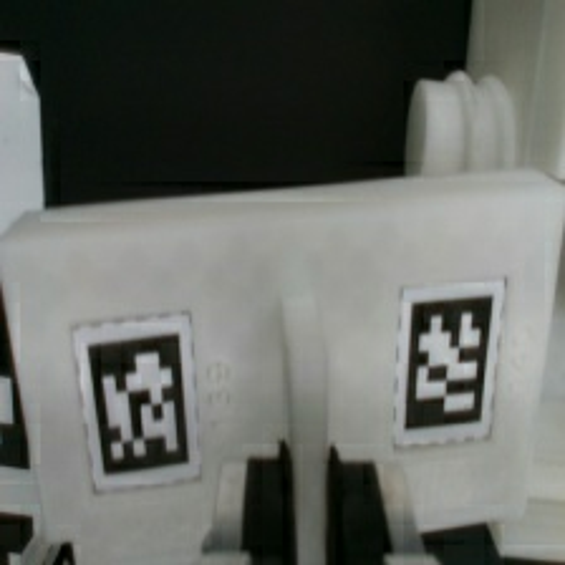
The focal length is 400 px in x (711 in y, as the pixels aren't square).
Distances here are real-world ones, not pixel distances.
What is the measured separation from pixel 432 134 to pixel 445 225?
0.02 meters

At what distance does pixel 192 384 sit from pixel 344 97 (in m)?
0.08

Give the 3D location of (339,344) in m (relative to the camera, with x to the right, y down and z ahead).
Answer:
(0.015, 0.011, 0.113)

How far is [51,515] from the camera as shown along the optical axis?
0.12 meters

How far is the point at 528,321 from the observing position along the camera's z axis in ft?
0.37

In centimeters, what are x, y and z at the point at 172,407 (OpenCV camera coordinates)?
(-3.3, 2.1, 11.4)

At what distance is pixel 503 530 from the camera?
0.393 feet

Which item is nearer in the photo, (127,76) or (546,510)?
(546,510)

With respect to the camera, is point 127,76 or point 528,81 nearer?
point 528,81

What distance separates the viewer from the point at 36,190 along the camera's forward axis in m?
0.15

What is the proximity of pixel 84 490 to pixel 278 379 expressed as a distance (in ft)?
0.20

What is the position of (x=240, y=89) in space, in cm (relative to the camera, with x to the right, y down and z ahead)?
(-1.7, -4.0, 14.9)

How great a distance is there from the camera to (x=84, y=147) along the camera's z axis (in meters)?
0.15

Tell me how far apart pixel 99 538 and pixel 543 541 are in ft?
0.42

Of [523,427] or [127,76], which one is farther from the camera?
[127,76]

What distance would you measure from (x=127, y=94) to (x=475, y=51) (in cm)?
12.6

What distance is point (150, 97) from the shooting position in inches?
5.89

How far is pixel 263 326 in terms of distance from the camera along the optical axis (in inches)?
4.35

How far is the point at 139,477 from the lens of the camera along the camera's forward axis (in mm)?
118

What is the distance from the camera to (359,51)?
0.480 ft

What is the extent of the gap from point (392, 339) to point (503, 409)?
0.04m
